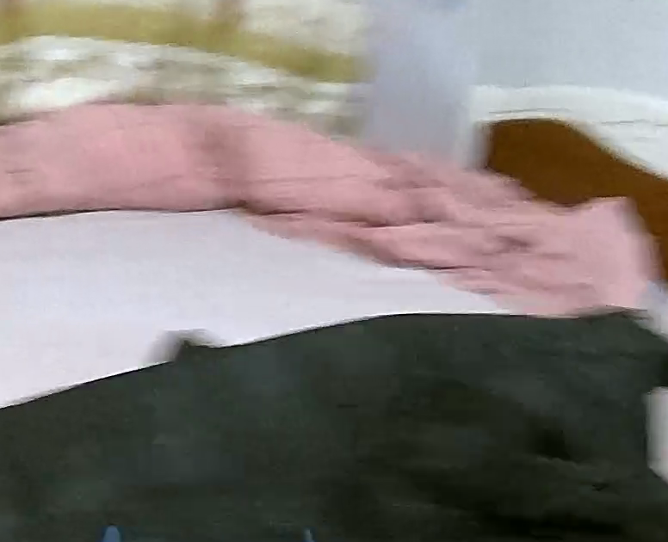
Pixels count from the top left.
Query: Please report the distance between the lens and the spot at pixel (120, 162). (Unit: millimetres)
Result: 875 mm
Query: Looking at this photo, what's the depth of the spot at pixel (7, 332) (millimetres)?
Result: 396 mm
Query: Is it the spot at pixel (474, 245) or the spot at pixel (536, 142) that's farther from the camera?
Result: The spot at pixel (536, 142)
Query: Could you tell me how far apart the spot at pixel (7, 332) and the spot at pixel (536, 142) really are (millimetres)?
Result: 1508 mm
